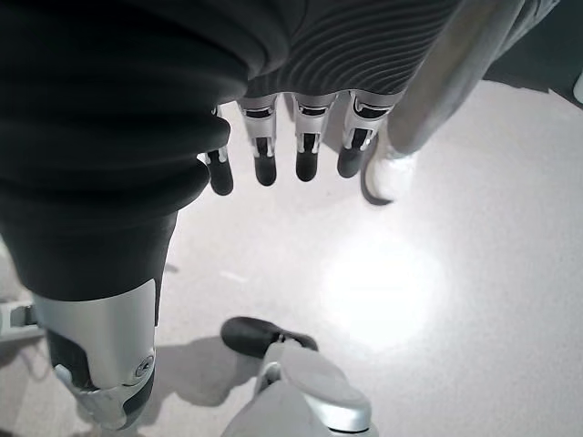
Input: depth of pixel (559, 352)
Output: Roughly 59cm.
Input: Is the distance from the camera to pixel (389, 400) greater than the distance to pixel (510, 181)?
Output: no
Input: Estimate the distance that separates pixel (517, 310) and pixel (461, 327).
Output: approx 13cm
Input: the depth at pixel (330, 165)?
Output: 68cm or so.
Input: need distance pixel (40, 396) to pixel (330, 165)
Output: 77cm
Input: From pixel (559, 352), how far is pixel (389, 400)?
Output: It's about 38cm.
Input: Depth reading at pixel (40, 396)?
Output: 55cm or so.
